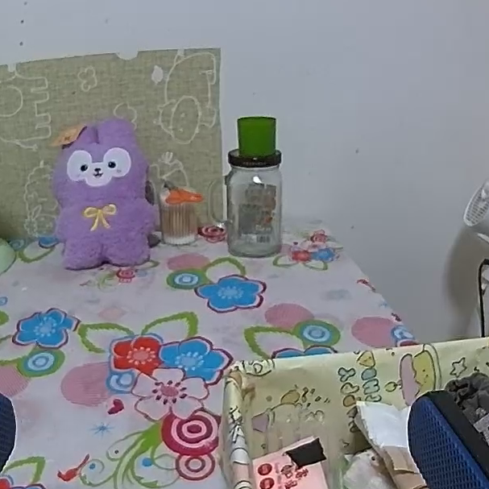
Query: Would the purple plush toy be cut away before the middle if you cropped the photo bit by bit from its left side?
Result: yes
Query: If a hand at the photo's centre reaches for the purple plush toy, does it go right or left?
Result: left
